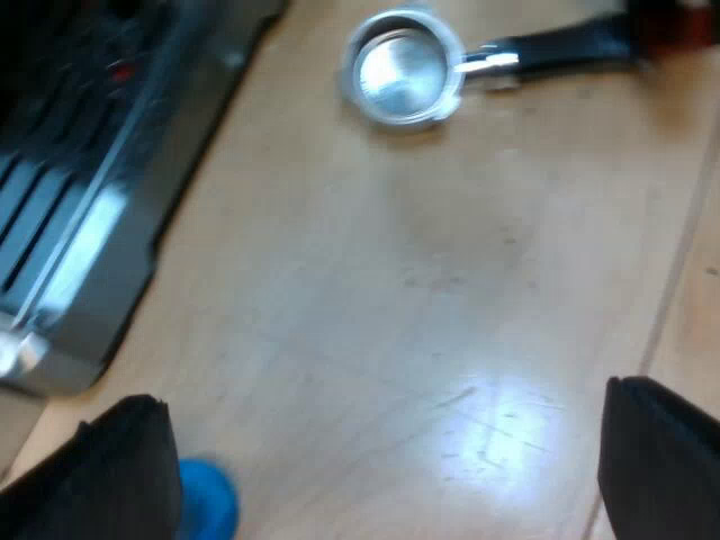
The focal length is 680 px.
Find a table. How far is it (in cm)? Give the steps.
Pixel: (450, 338)
Endpoints: (181, 211), (645, 342)
Span in pixels = √((645 - 181)² + (342 - 211)²) = 482 px
True span ≈ 24.9 cm
Distance from the camera = focal length × true span / span in pixels = 680 × 24.9 / 482 = 35.1 cm
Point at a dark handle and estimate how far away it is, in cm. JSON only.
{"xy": [563, 47], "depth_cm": 36.9}
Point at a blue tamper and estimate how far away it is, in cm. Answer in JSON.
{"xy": [208, 504], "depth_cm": 30.8}
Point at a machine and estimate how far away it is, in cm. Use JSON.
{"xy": [68, 225], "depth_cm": 31.6}
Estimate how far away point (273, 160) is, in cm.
38.0
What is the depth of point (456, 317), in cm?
34.4
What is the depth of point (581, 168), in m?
0.363
